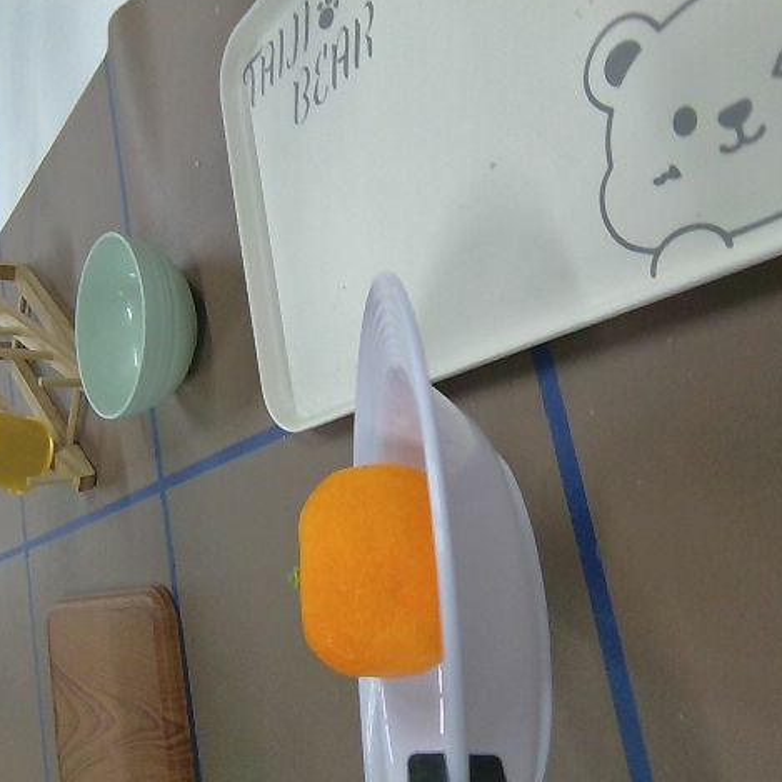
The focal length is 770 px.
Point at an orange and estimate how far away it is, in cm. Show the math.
Location: (365, 544)
Edge pixels: (360, 468), (375, 676)
Size in pixels = sqrt((375 - 360)^2 + (676 - 468)^2) = 209 px
Physical size: about 5.7 cm
Distance = focal length * physical size / size in pixels = 770 * 5.7 / 209 = 21.0 cm
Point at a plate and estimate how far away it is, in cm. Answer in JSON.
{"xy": [559, 155], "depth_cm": 32.1}
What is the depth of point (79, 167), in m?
0.765
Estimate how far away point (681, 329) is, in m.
0.283
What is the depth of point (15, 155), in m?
1.278
